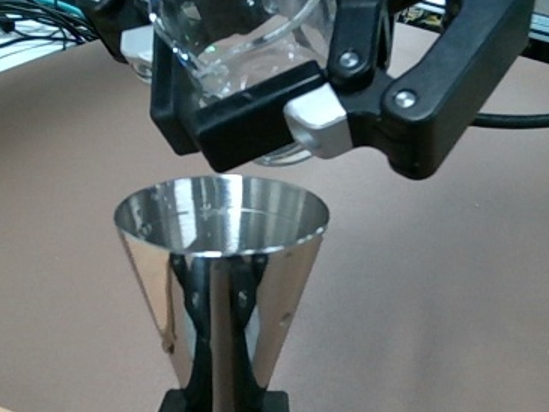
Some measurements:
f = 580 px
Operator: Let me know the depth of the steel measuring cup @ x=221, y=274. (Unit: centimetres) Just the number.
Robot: 10.4
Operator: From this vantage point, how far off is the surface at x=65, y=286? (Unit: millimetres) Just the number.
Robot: 330
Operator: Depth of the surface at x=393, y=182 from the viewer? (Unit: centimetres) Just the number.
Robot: 52.5
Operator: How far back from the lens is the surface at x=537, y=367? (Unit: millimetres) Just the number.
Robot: 346
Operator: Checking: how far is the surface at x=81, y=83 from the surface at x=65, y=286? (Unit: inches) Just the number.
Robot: 12.6
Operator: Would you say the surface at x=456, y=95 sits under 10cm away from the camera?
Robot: No
